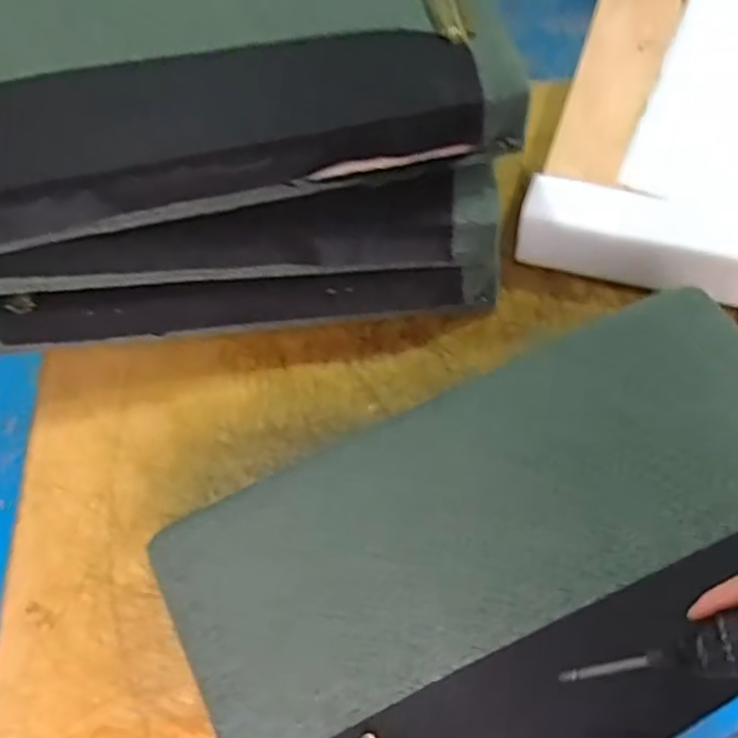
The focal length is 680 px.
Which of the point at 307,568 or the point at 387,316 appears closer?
the point at 307,568

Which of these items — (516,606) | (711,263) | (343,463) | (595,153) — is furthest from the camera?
(595,153)

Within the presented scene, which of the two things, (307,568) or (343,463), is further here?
(343,463)

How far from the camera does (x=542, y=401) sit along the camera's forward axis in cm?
77.1

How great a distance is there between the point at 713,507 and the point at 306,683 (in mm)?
454

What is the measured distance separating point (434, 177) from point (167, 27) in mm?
418

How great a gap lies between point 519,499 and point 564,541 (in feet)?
0.209

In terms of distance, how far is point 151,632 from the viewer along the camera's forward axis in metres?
0.770

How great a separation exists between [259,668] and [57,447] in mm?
475

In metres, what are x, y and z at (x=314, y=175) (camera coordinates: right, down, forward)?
(-0.059, -0.214, 0.822)

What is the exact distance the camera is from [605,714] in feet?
1.859

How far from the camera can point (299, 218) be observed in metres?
0.845

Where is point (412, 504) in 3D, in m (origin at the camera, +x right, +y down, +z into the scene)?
(0.048, 0.146, 0.700)

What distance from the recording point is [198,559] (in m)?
0.686

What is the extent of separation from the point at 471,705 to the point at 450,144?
614 mm

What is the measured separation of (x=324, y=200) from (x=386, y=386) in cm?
25.3

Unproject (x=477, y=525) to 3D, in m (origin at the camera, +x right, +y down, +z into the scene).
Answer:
(0.113, 0.165, 0.681)

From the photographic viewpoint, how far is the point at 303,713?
0.597m

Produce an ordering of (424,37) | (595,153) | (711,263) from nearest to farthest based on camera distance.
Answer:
1. (424,37)
2. (711,263)
3. (595,153)

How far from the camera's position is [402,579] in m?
0.652

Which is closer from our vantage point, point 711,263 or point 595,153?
point 711,263

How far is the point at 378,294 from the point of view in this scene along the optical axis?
0.968 meters

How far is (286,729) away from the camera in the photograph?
59.3cm
